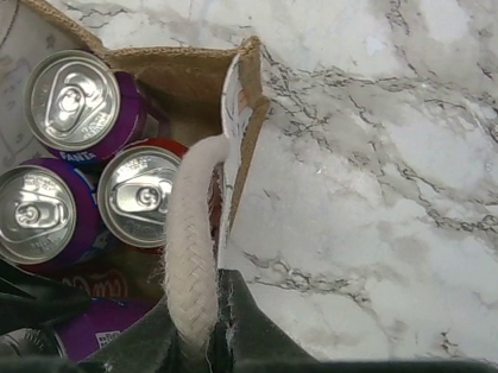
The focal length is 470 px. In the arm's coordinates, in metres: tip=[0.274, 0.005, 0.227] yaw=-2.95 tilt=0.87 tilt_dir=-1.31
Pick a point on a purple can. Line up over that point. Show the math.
Purple can: pixel (88, 109)
Where the gripper would land: (240, 237)
Gap right in the image ≈ -0.075 m
Gap up in the image ≈ 0.075 m
Image right, in the arm's axes = (cos(yaw), sin(yaw)) = (cos(-2.95), sin(-2.95)) = (-0.982, -0.190)
Image up, in the arm's axes = (-sin(yaw), cos(yaw)) = (0.190, -0.982)
Move = gap right × image right + gap up × image up = -0.075 × (-0.982, -0.190) + 0.075 × (0.190, -0.982) = (0.088, -0.059) m
Goal = tip + move = (0.274, 0.005) + (0.088, -0.059) = (0.362, -0.054) m
Length of the move = √(0.088² + (-0.059)²) = 0.106 m
Lined up before moving (within 0.02 m)? 0.106 ≥ 0.02, so no
